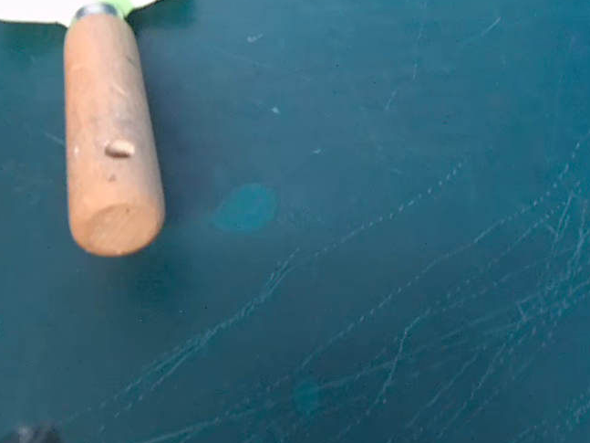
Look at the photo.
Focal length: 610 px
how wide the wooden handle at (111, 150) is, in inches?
I'd say 1.0 inches.

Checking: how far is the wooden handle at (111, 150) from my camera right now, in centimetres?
Somewhere near 17.8 centimetres.

